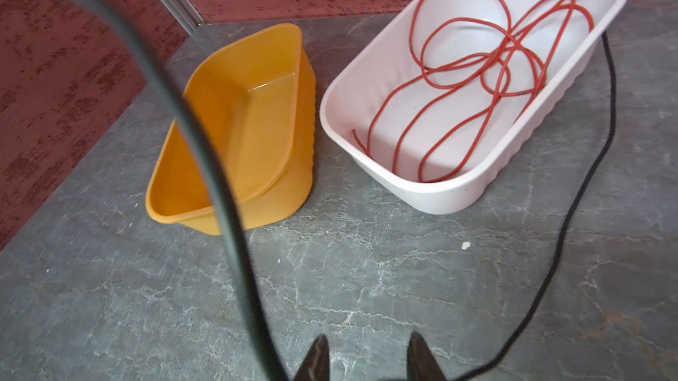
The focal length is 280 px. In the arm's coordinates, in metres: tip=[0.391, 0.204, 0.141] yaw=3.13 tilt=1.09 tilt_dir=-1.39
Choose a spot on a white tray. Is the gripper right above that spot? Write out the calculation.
White tray: pixel (445, 197)
Where the gripper would land: (360, 353)
Offset right in the image ≈ 0.036 m
Offset up in the image ≈ 0.095 m
Image right, in the arm's axes = (cos(yaw), sin(yaw)) = (cos(3.13), sin(3.13)) = (-1.000, 0.012)
Image up, in the arm's axes = (-sin(yaw), cos(yaw)) = (-0.012, -1.000)
Move = offset right × image right + offset up × image up = 0.036 × (-1.000, 0.012) + 0.095 × (-0.012, -1.000) = (-0.037, -0.095) m
Target = tip + move = (0.391, 0.204) + (-0.037, -0.095) = (0.354, 0.109) m
Distance to move = √((-0.037)² + (-0.095)²) = 0.102 m
Lined up (within 0.02 m)? 0.102 ≥ 0.02, so no
